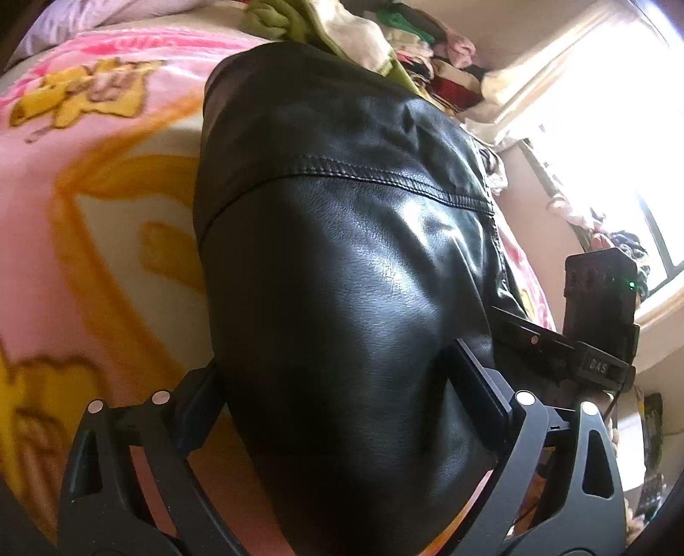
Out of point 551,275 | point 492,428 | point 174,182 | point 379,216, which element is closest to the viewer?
point 492,428

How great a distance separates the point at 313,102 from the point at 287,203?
61 mm

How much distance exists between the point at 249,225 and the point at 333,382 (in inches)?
2.32

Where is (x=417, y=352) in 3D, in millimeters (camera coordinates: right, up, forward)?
(30, -31, 97)

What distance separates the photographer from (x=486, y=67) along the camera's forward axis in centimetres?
121.0

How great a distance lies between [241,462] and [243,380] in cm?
6.1

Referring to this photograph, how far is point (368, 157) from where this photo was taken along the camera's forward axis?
0.106 metres

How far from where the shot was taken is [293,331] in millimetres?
79

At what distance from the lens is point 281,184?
0.282 ft

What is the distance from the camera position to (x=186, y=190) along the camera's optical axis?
0.157m

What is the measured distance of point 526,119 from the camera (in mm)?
1251

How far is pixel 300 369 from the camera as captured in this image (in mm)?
77

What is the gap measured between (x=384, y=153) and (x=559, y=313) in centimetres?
171.3

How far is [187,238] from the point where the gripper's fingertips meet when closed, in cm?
11.1

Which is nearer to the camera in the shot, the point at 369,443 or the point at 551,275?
the point at 369,443

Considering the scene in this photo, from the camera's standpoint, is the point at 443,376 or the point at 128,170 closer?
the point at 443,376

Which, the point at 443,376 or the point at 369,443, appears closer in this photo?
the point at 369,443

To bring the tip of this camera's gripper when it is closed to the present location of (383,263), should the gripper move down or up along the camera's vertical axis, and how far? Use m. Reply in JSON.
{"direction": "up", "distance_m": 0.038}

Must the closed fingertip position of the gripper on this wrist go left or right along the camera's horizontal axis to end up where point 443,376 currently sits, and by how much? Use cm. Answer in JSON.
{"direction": "right", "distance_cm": 4.5}

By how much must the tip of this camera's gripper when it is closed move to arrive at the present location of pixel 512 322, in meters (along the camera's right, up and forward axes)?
(0.113, 0.002, 0.014)

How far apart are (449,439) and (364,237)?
0.096 meters

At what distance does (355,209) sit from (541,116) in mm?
2107

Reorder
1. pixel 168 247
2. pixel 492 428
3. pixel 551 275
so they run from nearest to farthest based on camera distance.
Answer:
pixel 492 428
pixel 168 247
pixel 551 275

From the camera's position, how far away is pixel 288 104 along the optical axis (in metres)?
0.102

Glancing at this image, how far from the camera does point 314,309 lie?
8.1 centimetres

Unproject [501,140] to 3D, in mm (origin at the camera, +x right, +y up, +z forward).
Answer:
(1122, 927, 1438)

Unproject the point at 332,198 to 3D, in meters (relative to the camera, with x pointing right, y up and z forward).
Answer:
(-0.003, 0.026, 0.091)
